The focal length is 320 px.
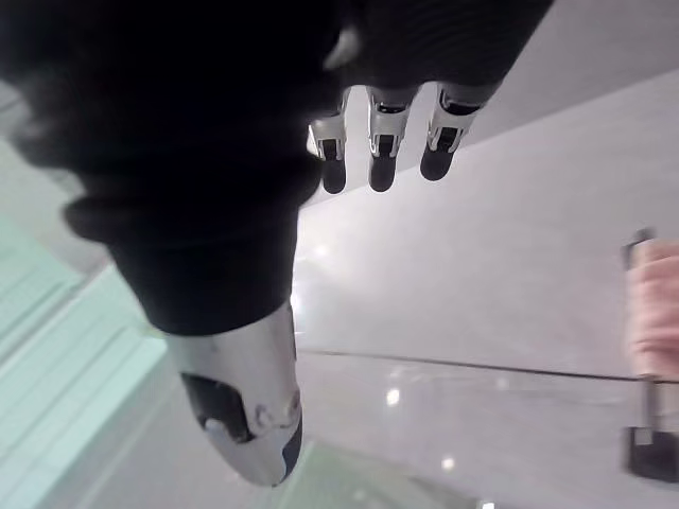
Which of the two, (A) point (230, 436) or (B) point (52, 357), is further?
(B) point (52, 357)

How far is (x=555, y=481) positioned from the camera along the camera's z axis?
0.408 metres

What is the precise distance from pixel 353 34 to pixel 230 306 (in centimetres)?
6.0

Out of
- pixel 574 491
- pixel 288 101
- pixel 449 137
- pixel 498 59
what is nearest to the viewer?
pixel 288 101

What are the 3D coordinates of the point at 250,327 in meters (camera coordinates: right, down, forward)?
(-0.016, 0.013, 0.066)

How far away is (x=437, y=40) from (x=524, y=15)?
0.018m

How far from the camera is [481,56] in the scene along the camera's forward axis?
7.4 cm

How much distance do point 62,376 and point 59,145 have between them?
1887mm

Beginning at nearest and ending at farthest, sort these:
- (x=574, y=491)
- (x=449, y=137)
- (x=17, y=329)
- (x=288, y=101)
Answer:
(x=288, y=101) → (x=449, y=137) → (x=574, y=491) → (x=17, y=329)

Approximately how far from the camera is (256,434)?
74 millimetres

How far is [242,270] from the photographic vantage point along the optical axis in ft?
0.197

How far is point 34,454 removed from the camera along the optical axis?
130.9cm

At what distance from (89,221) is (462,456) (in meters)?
0.591

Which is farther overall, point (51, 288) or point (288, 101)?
point (51, 288)

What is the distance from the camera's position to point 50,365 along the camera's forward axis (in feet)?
4.679

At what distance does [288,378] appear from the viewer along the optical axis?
0.077 metres

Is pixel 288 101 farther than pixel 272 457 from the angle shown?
No

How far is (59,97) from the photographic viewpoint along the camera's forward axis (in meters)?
0.043

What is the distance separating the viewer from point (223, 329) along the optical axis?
6.4 centimetres

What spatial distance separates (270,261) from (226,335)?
0.058ft

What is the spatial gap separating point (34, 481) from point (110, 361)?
53.2 centimetres

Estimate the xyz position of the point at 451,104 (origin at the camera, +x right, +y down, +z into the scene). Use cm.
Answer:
(4.0, -5.4, 10.7)

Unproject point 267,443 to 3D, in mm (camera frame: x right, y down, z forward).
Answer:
(-15, 42, 76)
